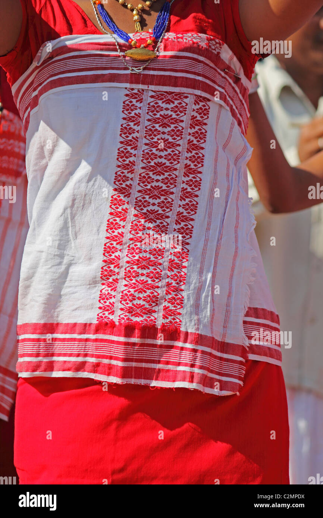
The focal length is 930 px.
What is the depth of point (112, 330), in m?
1.256
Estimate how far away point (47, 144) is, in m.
1.317
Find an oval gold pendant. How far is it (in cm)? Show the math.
Location: (140, 54)
Opposite edges: (124, 53), (155, 55)
Size in the image = sqrt((155 - 124)**2 + (55 - 53)**2) = 31 px
Real size ~ 4.4 cm
Distance from the camera = focal length * real size / size in the image = 930 * 4.4 / 31 = 132.0 cm
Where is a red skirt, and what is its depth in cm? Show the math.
Location: (151, 433)
Opposite edges: (16, 433), (288, 431)
Size in the image = sqrt((288 - 16)**2 + (433 - 431)**2) = 272 px
Real size ~ 36.8 cm
Distance from the camera = focal length * real size / size in the image = 930 * 36.8 / 272 = 125.8 cm
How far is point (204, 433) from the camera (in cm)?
126.1
